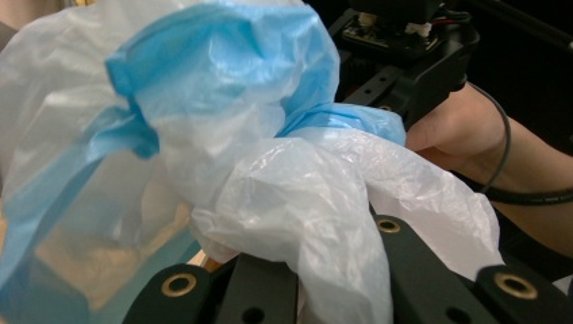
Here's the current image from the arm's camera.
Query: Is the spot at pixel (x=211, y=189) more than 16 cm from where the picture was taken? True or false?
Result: False
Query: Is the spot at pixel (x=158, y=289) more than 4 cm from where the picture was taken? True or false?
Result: True
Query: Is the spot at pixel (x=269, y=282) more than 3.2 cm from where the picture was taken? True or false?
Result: True
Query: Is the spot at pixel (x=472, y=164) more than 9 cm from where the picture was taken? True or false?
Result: True
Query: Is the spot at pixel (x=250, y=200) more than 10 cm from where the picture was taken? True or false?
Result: False
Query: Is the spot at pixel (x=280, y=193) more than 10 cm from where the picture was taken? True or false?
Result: False
